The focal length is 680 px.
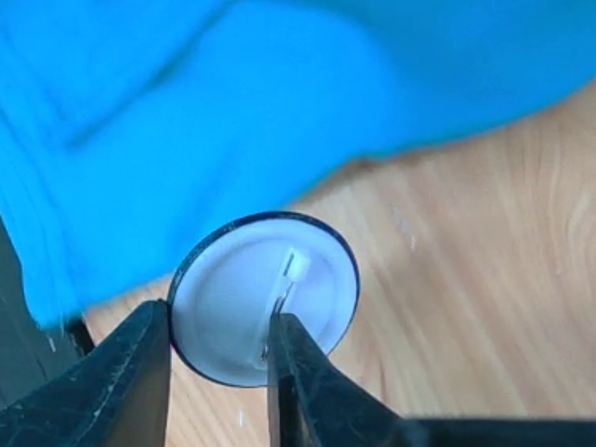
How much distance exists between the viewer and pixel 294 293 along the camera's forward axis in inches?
5.65

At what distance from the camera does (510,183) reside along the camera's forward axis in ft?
0.691

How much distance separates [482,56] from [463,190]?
40mm

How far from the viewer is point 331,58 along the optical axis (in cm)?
21.0

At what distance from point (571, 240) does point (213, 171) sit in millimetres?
112

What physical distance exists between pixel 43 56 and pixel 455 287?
16.1cm

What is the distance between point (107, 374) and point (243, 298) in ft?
0.150

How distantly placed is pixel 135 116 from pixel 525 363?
149mm

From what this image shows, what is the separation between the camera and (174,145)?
23.0 centimetres

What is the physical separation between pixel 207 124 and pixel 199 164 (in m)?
0.013

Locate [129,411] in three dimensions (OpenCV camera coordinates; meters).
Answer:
(-0.024, 0.027, 0.094)

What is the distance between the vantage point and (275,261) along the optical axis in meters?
0.140

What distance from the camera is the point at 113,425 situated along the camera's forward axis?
8.5 cm

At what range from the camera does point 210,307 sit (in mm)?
141

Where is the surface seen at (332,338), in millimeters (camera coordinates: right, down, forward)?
(7, 25, 151)

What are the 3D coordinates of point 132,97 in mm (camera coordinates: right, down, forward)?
(-57, -43, 232)

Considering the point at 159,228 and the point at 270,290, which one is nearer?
the point at 270,290

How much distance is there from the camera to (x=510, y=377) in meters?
0.211

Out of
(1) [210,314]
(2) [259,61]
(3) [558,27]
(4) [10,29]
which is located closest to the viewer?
(1) [210,314]

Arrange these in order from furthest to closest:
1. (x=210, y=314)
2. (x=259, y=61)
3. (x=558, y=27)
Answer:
(x=259, y=61), (x=558, y=27), (x=210, y=314)

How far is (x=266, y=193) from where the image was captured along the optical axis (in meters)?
0.221

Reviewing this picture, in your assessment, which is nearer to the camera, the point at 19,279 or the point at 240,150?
the point at 240,150

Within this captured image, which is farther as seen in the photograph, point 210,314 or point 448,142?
point 448,142
